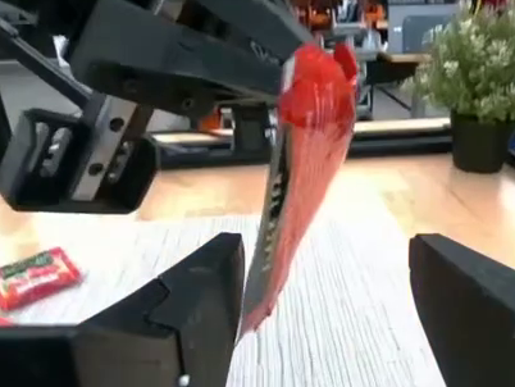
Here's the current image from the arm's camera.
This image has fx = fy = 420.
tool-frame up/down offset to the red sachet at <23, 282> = 15.8 cm down
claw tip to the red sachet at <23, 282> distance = 34.7 cm
